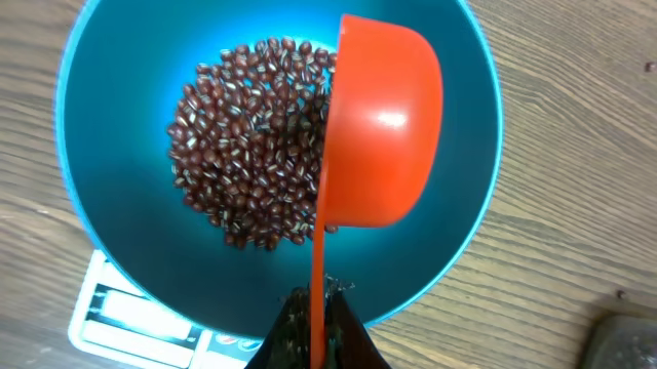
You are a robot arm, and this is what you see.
**Looking at this photo, is the spot at pixel (50, 138) farther from the camera than the spot at pixel (537, 34)?**
no

**Checking: how far is the spot at pixel (564, 67) from the spot at pixel (544, 70) (cm)?**
1.7 cm

**Along the viewing direction, how far away is the spot at pixel (416, 127) (cm)?**
9.4 cm

